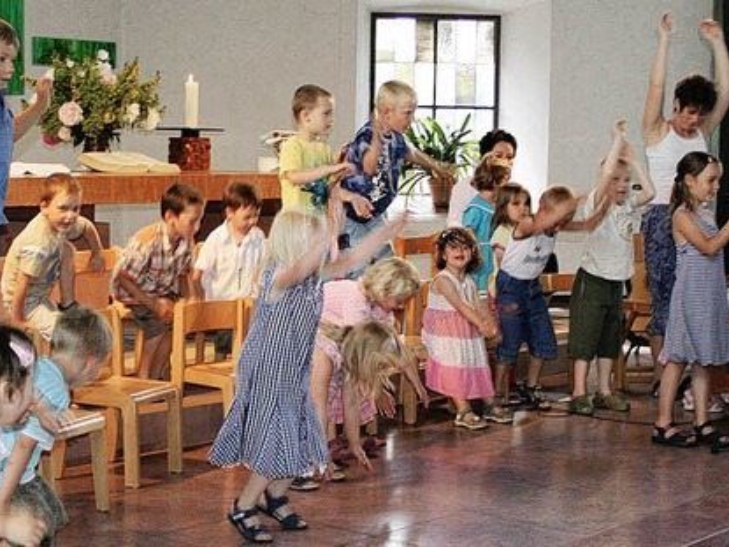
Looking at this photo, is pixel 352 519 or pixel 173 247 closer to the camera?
pixel 352 519

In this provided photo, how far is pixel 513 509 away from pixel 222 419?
1559 millimetres

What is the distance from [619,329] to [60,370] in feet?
13.0

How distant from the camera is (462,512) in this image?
6.01 m

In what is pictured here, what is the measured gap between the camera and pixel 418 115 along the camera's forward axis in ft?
40.4

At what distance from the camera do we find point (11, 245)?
7.21m

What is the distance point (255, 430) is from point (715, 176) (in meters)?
2.58

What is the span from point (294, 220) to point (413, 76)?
700 cm

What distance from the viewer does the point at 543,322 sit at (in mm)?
7857

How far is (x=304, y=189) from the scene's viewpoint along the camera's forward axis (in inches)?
289

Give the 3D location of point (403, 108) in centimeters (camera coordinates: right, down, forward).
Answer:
(17, -73, 729)

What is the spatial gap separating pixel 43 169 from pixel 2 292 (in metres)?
1.13

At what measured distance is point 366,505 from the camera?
607cm

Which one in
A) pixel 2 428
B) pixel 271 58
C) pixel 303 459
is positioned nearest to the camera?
pixel 2 428

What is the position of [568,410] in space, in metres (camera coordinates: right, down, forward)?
(0.98, 0.66, 7.98)

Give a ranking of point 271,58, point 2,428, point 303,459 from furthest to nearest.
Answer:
point 271,58
point 303,459
point 2,428

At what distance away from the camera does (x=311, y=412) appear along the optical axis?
5.67 metres

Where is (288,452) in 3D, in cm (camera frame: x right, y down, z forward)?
(-25, 60, 553)

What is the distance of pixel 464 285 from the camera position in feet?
24.3

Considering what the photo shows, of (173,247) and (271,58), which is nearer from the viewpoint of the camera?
(173,247)

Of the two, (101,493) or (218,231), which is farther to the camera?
(218,231)

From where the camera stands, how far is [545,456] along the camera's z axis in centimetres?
699

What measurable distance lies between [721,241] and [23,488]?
360 cm
